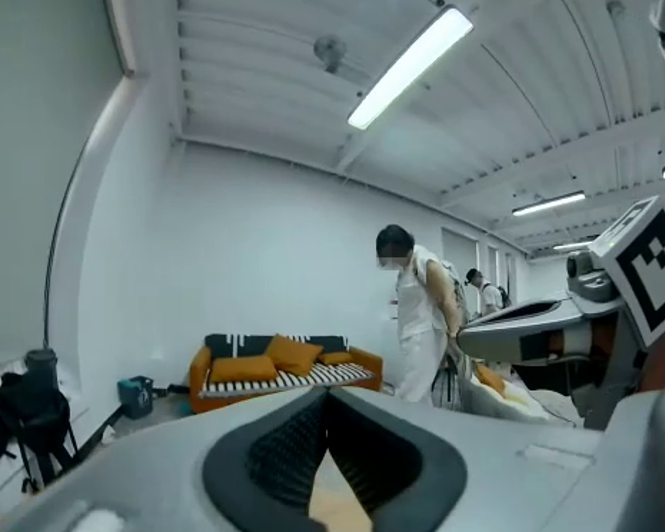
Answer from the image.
**Question:** What's the straight distance from the spot at pixel 295,173 over to the spot at pixel 462,166?
1. 7 ft
2. 4 ft
3. 13 ft
**Answer:** 1.

**Question:** What's the range from the camera to the spot at pixel 303,381?
1. 46 ft
2. 23 ft
3. 11 ft
4. 6 ft
**Answer:** 4.

**Question:** How far is the spot at pixel 296,346 from me, looking through this camera?
1. 3 ft
2. 7 ft
**Answer:** 2.

**Question:** Who is nearer to the camera, the spot at pixel 295,173 or the spot at pixel 165,265?
1. the spot at pixel 165,265
2. the spot at pixel 295,173
**Answer:** 1.

**Question:** What's the distance to the spot at pixel 462,166 from the camera position?
1. 4 ft
2. 9 ft
3. 6 ft
4. 3 ft
**Answer:** 2.

**Question:** What's the depth of the spot at pixel 288,308 in this frame?
1. 2 ft
2. 4 ft
3. 16 ft
4. 8 ft
**Answer:** 4.

**Question:** how far away is the spot at pixel 411,125 from the camera in this shot
1. 3 ft
2. 7 ft
**Answer:** 2.

